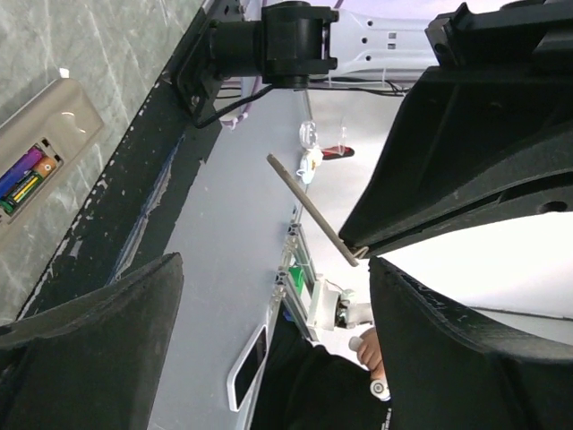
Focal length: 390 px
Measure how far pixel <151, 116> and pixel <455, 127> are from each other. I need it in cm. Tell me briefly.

Pixel <455, 127> lies at a distance from pixel <151, 116> of about 30.8 centimeters.

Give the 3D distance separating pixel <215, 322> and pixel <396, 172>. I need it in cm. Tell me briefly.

Measured in 3D, the distance from pixel <215, 322> to pixel <396, 172> is 44.2 centimeters.

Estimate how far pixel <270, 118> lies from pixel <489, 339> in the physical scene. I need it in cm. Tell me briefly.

In the real scene, pixel <489, 339> and pixel <270, 118> are separated by 66.2 centimeters, point to point.

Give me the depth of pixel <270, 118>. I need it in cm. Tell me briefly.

Pixel <270, 118> is at a depth of 70.0 centimeters.

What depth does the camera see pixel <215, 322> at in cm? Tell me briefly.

Measured from the camera, pixel <215, 322> is 54.7 centimeters away.

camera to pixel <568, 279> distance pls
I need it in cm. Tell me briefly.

The distance between the lens and pixel <568, 279> is 135.9 centimeters.

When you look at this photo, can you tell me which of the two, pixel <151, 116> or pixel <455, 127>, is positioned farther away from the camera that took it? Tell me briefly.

From the camera's viewpoint, the farther of pixel <151, 116> and pixel <455, 127> is pixel <151, 116>.

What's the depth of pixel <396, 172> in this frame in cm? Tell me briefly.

Relative to the camera, pixel <396, 172> sits at a depth of 16.8 centimeters.

